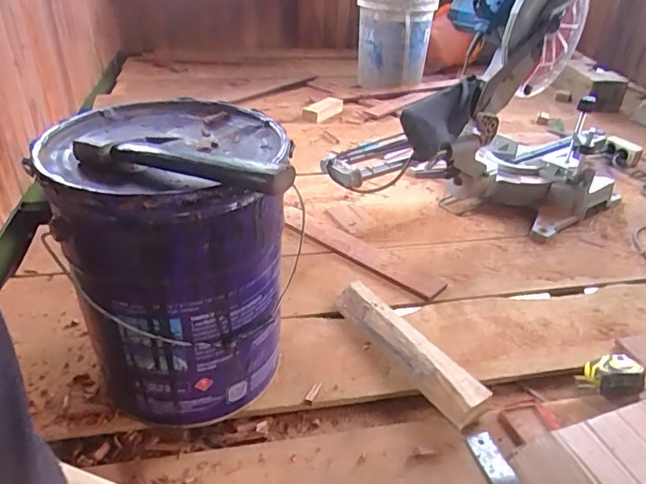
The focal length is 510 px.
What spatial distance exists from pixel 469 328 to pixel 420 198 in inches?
19.18

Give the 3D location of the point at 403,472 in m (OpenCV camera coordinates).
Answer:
(0.106, 0.304, 0.674)

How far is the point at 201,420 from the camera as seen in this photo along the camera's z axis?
71.5 centimetres

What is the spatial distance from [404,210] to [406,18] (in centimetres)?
92.8

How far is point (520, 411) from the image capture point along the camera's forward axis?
759mm

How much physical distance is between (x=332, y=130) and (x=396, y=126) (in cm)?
21.0

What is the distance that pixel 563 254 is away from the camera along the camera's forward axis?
43.00 inches

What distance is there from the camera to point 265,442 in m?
0.712

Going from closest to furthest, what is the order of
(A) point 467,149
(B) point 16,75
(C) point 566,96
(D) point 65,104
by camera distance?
(A) point 467,149
(B) point 16,75
(D) point 65,104
(C) point 566,96

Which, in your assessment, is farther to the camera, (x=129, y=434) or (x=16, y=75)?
(x=16, y=75)

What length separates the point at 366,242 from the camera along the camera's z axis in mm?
1095

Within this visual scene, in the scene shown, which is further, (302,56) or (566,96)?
(302,56)

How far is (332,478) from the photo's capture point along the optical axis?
66.8cm

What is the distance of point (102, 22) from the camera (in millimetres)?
2086

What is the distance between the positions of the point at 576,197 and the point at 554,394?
0.591 metres

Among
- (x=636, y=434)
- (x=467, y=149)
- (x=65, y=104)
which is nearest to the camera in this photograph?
(x=636, y=434)

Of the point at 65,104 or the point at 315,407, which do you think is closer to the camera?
the point at 315,407

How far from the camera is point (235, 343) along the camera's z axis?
652 millimetres

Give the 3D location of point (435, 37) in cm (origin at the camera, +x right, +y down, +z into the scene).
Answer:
(44.4, -80.8, 201.9)

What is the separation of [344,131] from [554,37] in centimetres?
70.3

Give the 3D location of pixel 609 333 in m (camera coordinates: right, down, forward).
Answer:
(0.503, 0.161, 0.897)

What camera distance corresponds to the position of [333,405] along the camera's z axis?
2.504ft

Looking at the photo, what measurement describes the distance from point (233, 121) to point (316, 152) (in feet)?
2.402
